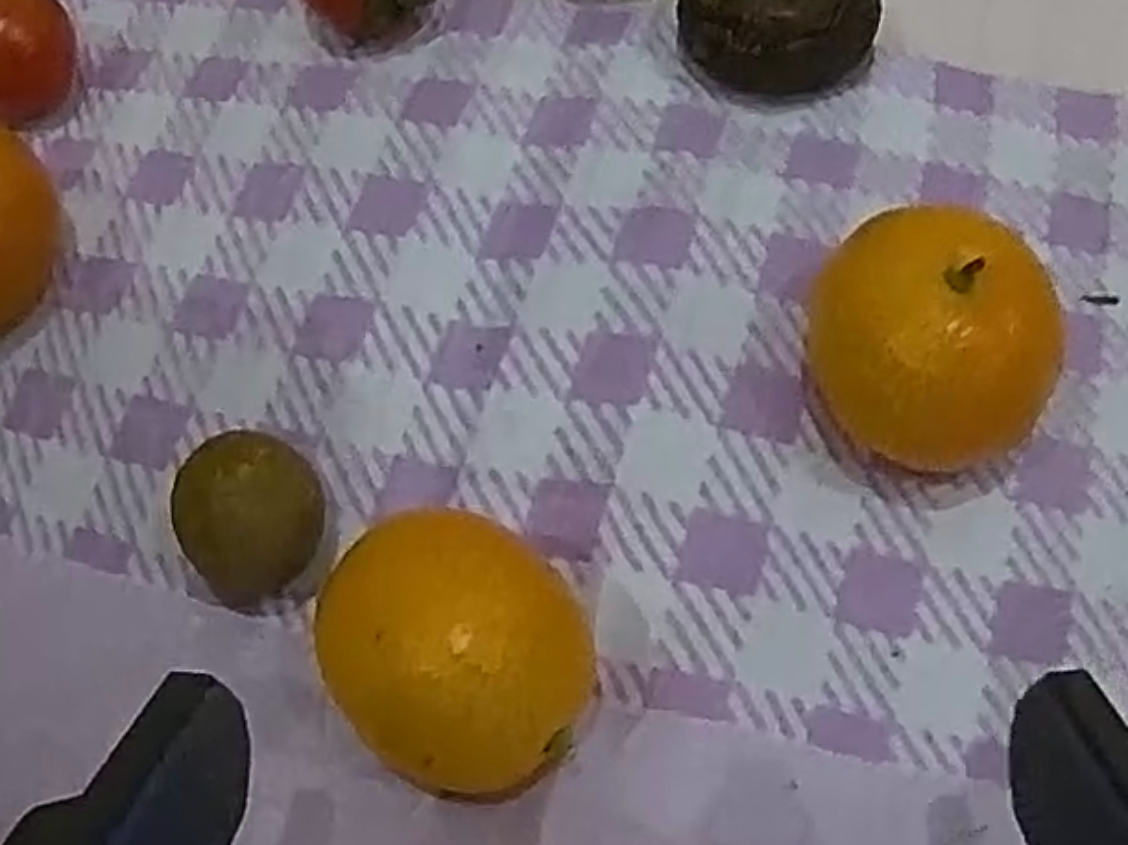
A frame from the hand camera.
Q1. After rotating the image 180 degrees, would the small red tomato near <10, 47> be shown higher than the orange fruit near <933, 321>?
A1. no

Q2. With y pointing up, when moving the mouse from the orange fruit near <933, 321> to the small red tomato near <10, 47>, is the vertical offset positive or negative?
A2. positive

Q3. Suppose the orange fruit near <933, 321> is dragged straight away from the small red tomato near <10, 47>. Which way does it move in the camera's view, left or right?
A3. right

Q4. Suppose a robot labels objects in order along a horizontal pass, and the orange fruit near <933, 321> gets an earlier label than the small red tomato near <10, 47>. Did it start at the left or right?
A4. right

